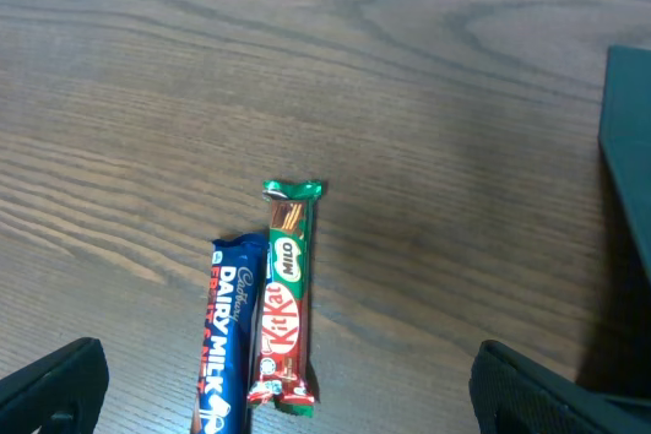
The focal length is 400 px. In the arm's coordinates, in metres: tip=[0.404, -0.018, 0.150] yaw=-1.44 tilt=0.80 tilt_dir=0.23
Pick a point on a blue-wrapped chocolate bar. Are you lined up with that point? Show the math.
Blue-wrapped chocolate bar: at (239, 254)
Spot straight below the gripper: (308, 360)
Offset right in the picture ≈ -0.041 m
Offset up in the picture ≈ 0.062 m
Picture right, in the arm's axes = (cos(yaw), sin(yaw)) = (cos(-1.44), sin(-1.44)) = (0.130, -0.991)
Picture up, in the arm's axes = (-sin(yaw), cos(yaw)) = (0.991, 0.130)
Move = offset right × picture right + offset up × picture up = -0.041 × (0.130, -0.991) + 0.062 × (0.991, 0.130) = (0.056, 0.049) m
Target = tip + move = (0.404, -0.018) + (0.056, 0.049) = (0.460, 0.031) m
Length of the move = √(0.056² + 0.049²) = 0.074 m
Lined up (within 0.02 m)? 0.074 ≥ 0.02, so no
